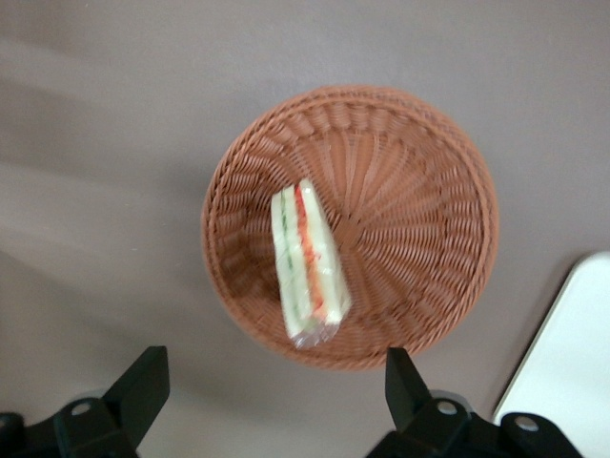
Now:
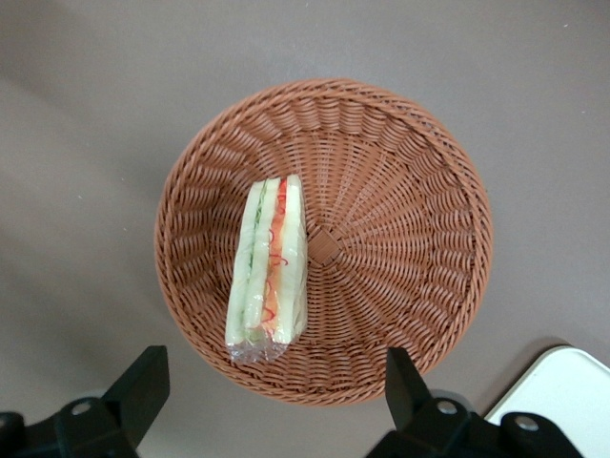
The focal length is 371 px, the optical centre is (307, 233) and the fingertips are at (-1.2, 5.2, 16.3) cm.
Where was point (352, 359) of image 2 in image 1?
[399, 320]
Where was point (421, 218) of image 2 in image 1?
[426, 183]
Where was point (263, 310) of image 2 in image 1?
[312, 300]
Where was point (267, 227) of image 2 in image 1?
[295, 231]
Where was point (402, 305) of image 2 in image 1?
[431, 261]
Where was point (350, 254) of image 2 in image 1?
[372, 231]
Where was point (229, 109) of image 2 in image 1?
[234, 142]
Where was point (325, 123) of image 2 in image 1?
[318, 127]
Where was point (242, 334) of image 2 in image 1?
[300, 325]
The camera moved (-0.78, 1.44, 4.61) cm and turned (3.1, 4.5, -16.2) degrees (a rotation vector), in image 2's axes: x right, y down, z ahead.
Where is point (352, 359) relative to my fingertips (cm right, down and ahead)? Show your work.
In image 1: (399, 320)
Lens distortion: small
With the camera's turn undone = (399, 320) rotated by (-3.1, -4.5, 16.2) degrees = (340, 358)
Disparity in x = 340 - 352 = -12 px
Pixels from centre = 340 - 307 = 33 px
Depth = (focal length × move right - pixels from centre × move ahead) / disparity = (371 × (-0.78) - 33 × 4.61) / (-12) = (-289.38 - 152.13) / (-12) = -441.51 / (-12) = 36.8 cm
Right of the camera = (x - centre x) × depth / focal length = (352 - 307) × 36.8 / 371 = 4.5 cm
Down from the camera = (y - centre y) × depth / focal length = (359 - 233) × 36.8 / 371 = 12.5 cm
Offset = (right, down, depth) - fingertips = (4.5, 12.5, 36.8) - (-1.2, 5.2, 16.3) = (5.7, 7.3, 20.5) cm
Between the fingers? no
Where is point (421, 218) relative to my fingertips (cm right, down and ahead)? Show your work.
In image 1: (426, 183)
Lens distortion: small
With the camera's turn undone = (426, 183) rotated by (-3.1, -4.5, 16.2) degrees = (401, 234)
Disparity in x = 401 - 421 = -20 px
Pixels from centre = 401 - 307 = 94 px
Depth = (focal length × move right - pixels from centre × move ahead) / disparity = (371 × (-0.78) - 94 × 4.61) / (-20) = (-289.38 - 433.34) / (-20) = -722.72 / (-20) = 36.1 cm
Right of the camera ≈ 11.2 cm
Down from the camera ≈ -1.6 cm
Offset = (right, down, depth) - fingertips = (11.2, -1.6, 36.1) - (-1.2, 5.2, 16.3) = (12.4, -6.8, 19.8) cm
Between the fingers? no
